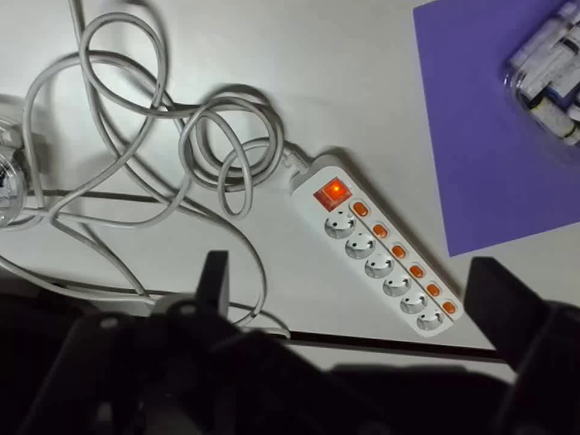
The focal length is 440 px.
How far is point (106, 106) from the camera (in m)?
0.50
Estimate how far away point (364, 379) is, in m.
0.10
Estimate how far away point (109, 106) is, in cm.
49.8
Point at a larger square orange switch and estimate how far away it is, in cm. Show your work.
Pixel: (333, 193)
Endpoints: (322, 204), (344, 185)
Apparent size = √((344 - 322)² + (204 - 185)²) = 29 px
Physical size ≈ 3.5 cm
Distance = focal length × physical size / apparent size = 440 × 3.5 / 29 = 53.1 cm
